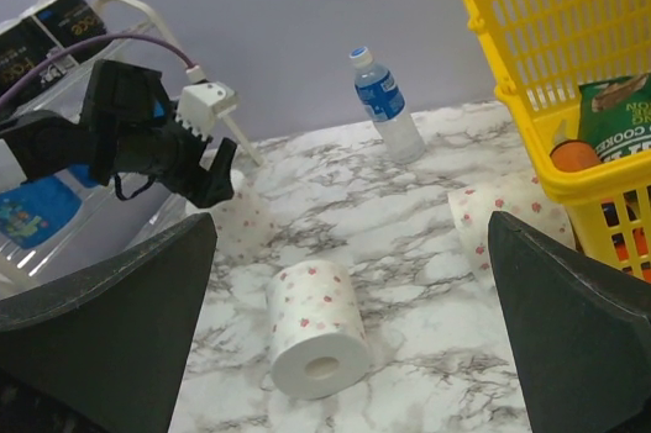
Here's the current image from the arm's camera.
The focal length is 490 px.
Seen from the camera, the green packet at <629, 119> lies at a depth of 57.0 centimeters.
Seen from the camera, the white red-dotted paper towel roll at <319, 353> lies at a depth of 51.1 centimeters.
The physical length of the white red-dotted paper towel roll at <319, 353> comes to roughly 15.0 centimeters.
